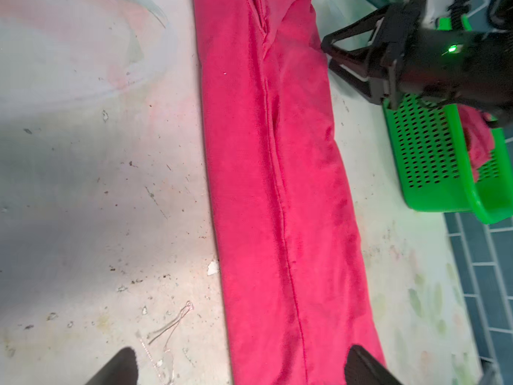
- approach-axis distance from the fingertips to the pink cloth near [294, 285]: 13.0cm
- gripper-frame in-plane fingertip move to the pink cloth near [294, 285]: Right by 5.7cm; down by 8.4cm
